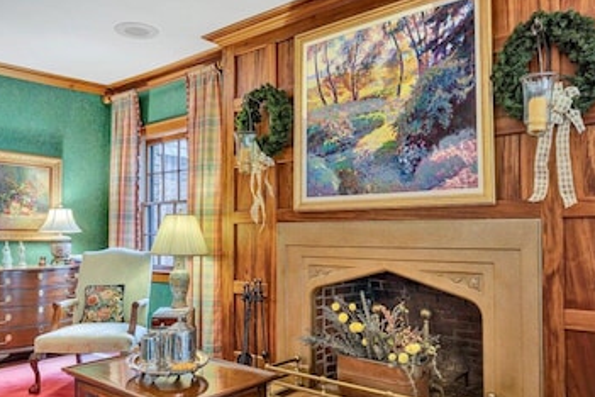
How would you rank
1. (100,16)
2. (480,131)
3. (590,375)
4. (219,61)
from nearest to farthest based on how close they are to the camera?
(590,375) → (480,131) → (100,16) → (219,61)

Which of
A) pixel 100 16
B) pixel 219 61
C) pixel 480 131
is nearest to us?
pixel 480 131

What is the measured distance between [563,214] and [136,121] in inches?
172

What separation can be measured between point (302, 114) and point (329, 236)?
37.0 inches

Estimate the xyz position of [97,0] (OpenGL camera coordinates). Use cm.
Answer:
(-142, 139, -381)

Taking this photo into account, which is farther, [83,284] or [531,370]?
[83,284]

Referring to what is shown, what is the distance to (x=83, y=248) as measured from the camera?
567cm

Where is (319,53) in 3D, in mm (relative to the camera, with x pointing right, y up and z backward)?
(165, 1027, -3752)

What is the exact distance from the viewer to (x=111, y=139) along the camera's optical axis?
5.87 metres

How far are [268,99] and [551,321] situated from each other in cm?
252

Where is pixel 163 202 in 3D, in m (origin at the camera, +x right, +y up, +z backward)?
(-1.44, -0.07, -5.54)

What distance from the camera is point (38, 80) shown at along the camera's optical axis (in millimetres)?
5402

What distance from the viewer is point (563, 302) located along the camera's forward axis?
2592 mm

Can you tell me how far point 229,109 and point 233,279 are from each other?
143 cm

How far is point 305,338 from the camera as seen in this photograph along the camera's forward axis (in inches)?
137

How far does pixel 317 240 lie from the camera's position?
364cm

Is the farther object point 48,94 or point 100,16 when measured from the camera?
point 48,94

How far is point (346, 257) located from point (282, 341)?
0.89 meters

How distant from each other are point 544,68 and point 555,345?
1.48m

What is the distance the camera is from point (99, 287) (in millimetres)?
4267

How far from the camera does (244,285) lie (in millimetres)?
4088

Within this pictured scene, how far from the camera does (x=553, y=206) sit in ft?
8.77

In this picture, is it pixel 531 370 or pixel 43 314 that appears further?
pixel 43 314
